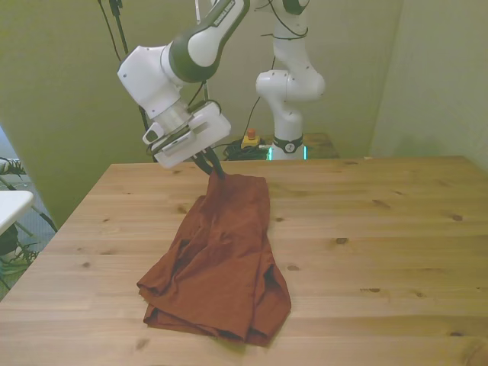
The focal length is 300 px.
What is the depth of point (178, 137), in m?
0.71
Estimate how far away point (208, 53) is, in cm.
58.9
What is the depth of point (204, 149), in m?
0.73
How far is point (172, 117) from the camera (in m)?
0.65
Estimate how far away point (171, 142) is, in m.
0.72
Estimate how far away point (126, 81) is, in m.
0.62
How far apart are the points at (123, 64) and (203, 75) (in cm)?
16.2
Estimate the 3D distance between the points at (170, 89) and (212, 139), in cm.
14.2
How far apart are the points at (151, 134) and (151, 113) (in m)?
0.05
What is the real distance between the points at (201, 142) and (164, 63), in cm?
18.7
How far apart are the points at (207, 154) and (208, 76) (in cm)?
19.0
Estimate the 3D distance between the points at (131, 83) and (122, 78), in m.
0.02
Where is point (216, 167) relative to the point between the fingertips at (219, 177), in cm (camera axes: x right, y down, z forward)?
-0.3, -2.4, -2.8
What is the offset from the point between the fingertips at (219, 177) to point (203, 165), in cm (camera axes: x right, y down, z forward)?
-3.8, -3.0, -3.0
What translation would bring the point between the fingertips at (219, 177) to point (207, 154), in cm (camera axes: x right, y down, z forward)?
-2.4, -5.5, -4.8
